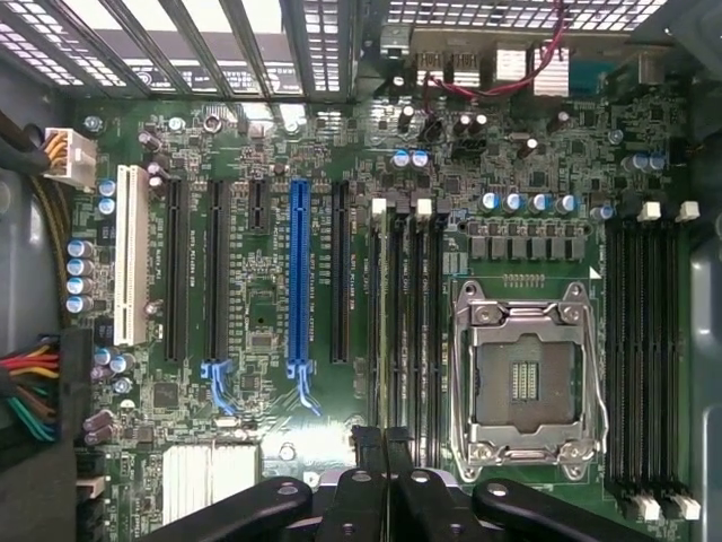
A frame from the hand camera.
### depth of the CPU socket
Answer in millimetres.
About 227 millimeters.

